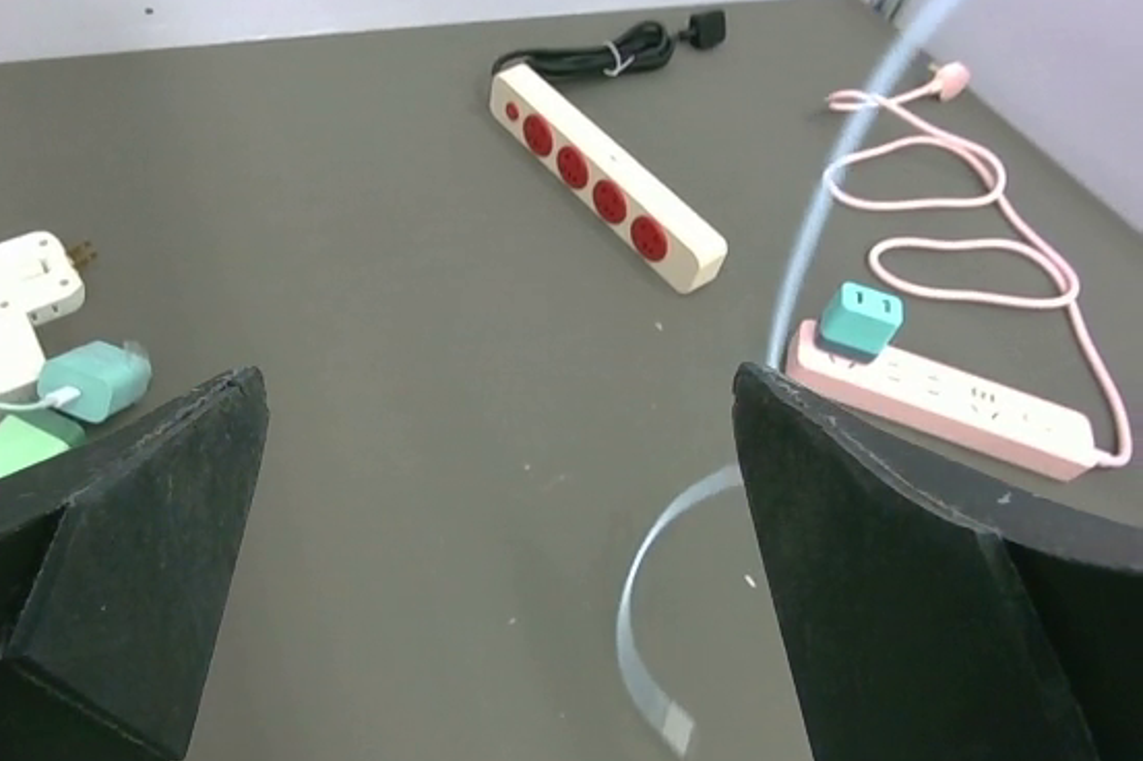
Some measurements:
For the teal USB charger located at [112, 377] to come early in a sideways sweep across the picture, which side should the sweep start on, right or left?
left
To separate the teal USB charger from the pink socket strip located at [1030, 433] by inserting the gripper between them, on which side of the pink socket strip does it enter in the image, right or left?
left
If I poke the blue plug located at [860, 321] on its left side, will it slide toward the centre of the photo?
no
Nudging the blue plug so it sits nearer the image's vertical centre line means moving it which way, left or right?
left
